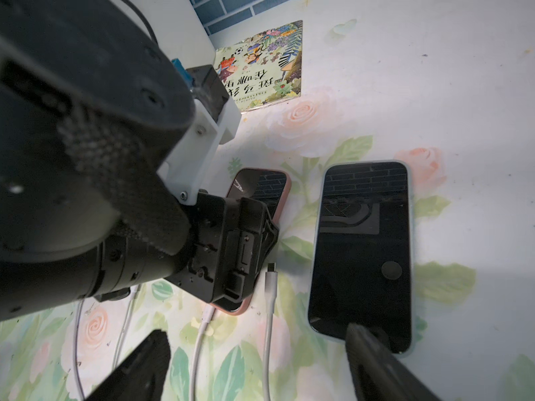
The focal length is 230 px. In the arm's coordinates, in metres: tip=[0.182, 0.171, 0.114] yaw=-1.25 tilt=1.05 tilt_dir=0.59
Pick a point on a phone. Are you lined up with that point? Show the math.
Phone: pixel (360, 281)
Where the gripper would land if it went straight down: (310, 343)
Error right in the image ≈ 0.045 m
Error up in the image ≈ 0.039 m
Image right, in the arm's axes = (cos(yaw), sin(yaw)) = (cos(-1.25), sin(-1.25)) = (0.315, -0.949)
Image up, in the arm's axes = (-sin(yaw), cos(yaw)) = (0.949, 0.315)
Move = error right × image right + error up × image up = 0.045 × (0.315, -0.949) + 0.039 × (0.949, 0.315) = (0.051, -0.030) m
Goal = tip + move = (0.182, 0.171) + (0.051, -0.030) = (0.233, 0.141) m
Distance to move = √(0.051² + (-0.030)²) = 0.059 m
Lined up (within 0.02 m)? 0.059 ≥ 0.02, so no
